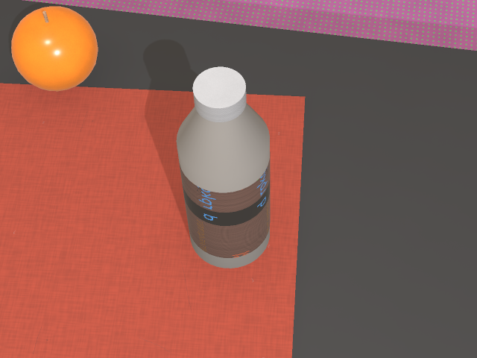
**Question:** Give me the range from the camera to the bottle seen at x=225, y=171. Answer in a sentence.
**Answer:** The camera is 543 millimeters from the bottle seen at x=225, y=171.

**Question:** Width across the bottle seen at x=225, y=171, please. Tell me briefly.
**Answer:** Just about 55 millimeters.

